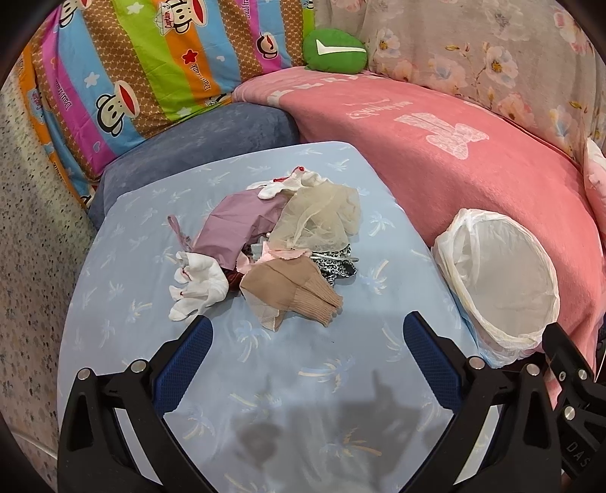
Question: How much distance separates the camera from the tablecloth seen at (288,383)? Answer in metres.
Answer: about 0.211m

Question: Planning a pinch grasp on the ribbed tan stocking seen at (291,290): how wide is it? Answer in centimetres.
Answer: about 6.5cm

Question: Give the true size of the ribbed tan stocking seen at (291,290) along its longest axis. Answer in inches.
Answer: about 4.1in

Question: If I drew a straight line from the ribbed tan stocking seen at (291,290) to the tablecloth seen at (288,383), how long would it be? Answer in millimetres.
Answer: about 99mm

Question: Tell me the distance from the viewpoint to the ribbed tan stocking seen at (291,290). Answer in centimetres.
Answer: about 23.6cm

